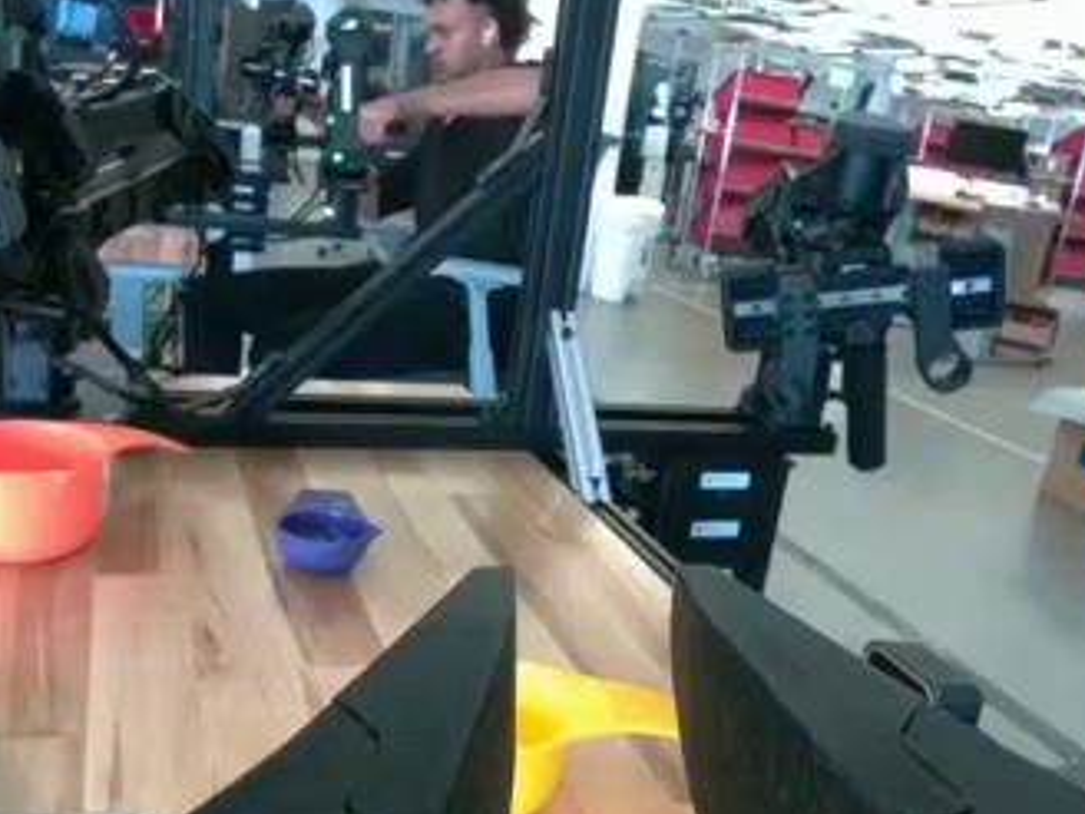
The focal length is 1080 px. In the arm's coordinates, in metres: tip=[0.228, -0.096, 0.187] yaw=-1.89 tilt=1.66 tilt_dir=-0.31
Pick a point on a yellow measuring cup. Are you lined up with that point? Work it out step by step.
Yellow measuring cup: at (577, 706)
Spot straight below the gripper: below the image
Error right in the image ≈ 0.035 m
Error up in the image ≈ 0.274 m
Image right, in the arm's axes = (cos(yaw), sin(yaw)) = (cos(-1.89), sin(-1.89)) = (-0.314, -0.949)
Image up, in the arm's axes = (-sin(yaw), cos(yaw)) = (0.949, -0.314)
Move = error right × image right + error up × image up = 0.035 × (-0.314, -0.949) + 0.274 × (0.949, -0.314) = (0.249, -0.119) m
Target = tip + move = (0.228, -0.096) + (0.249, -0.119) = (0.477, -0.215) m
Distance to move = √(0.249² + (-0.119)²) = 0.276 m
Lined up (within 0.02 m)? 0.276 ≥ 0.02, so no
